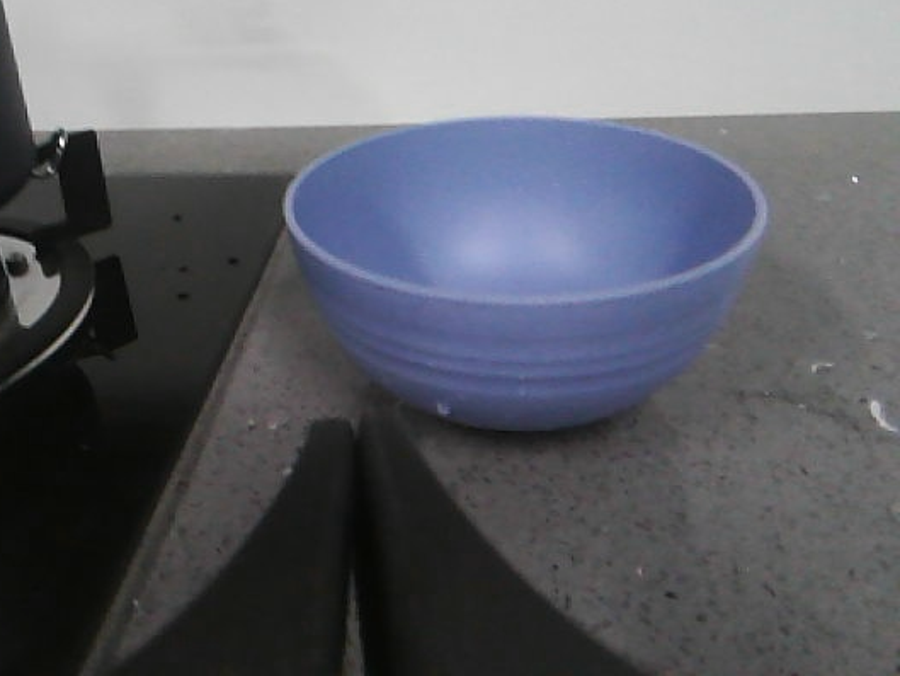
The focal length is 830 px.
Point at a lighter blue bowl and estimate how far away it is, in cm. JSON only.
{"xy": [519, 271], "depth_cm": 34.1}
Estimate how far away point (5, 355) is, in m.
0.308
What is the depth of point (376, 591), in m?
0.087
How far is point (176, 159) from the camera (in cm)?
52.3
